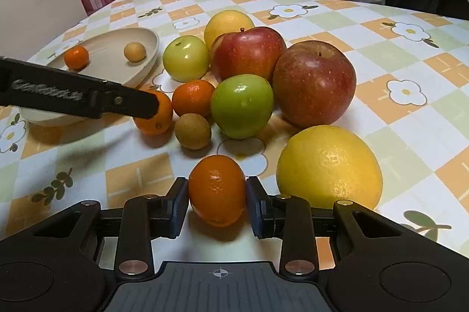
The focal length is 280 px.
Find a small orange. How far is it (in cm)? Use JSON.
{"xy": [216, 182], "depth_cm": 13.1}
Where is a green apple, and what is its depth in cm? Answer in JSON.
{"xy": [243, 99], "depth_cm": 19.2}
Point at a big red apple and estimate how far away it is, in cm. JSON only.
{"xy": [313, 78], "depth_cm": 17.3}
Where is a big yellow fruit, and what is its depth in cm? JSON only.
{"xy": [325, 164], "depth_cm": 12.8}
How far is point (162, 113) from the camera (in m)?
0.22
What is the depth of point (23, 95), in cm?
9.9
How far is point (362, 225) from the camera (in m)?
0.08
